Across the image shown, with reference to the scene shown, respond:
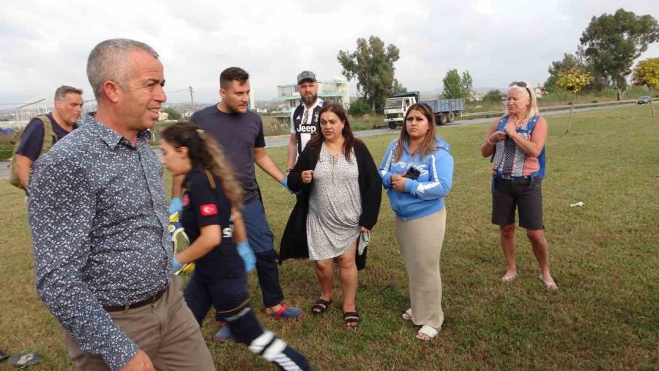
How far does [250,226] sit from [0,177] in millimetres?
15466

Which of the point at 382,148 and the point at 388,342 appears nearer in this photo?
the point at 388,342

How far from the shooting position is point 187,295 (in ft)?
9.66

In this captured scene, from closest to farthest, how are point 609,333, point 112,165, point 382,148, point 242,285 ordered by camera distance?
point 112,165, point 242,285, point 609,333, point 382,148

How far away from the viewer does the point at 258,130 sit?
418 cm

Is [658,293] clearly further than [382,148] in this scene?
No

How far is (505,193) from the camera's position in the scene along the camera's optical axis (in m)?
4.52

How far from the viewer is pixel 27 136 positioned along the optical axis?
14.0 feet

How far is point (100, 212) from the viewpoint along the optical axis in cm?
161

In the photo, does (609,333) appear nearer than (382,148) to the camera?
Yes

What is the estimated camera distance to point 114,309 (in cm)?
176

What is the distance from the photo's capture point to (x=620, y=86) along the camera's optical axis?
214 ft

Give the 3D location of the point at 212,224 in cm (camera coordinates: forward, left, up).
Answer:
(247, 62, -21)

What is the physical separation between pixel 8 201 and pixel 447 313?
10963 mm

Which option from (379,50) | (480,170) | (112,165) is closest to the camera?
(112,165)

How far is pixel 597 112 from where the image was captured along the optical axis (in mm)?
33500

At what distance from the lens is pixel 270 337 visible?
2709 millimetres

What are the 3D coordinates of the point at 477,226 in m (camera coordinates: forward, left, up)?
(6.63, -2.09, -0.59)

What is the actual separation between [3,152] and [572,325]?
26.8 m

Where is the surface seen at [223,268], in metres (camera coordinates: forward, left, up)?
(2.68, 0.61, -0.48)

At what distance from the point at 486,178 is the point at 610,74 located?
230 ft

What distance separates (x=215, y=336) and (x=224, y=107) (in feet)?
6.24

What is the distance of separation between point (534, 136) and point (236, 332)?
3.13m
